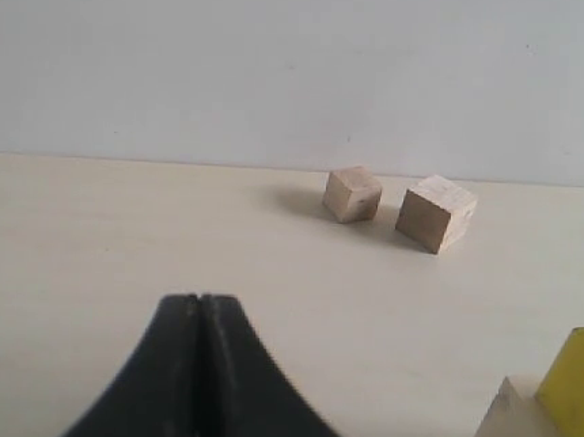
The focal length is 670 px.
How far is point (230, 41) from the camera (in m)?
0.659
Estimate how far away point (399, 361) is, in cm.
52.4
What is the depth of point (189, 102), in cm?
69.6
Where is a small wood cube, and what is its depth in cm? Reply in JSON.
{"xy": [438, 209], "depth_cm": 63.1}
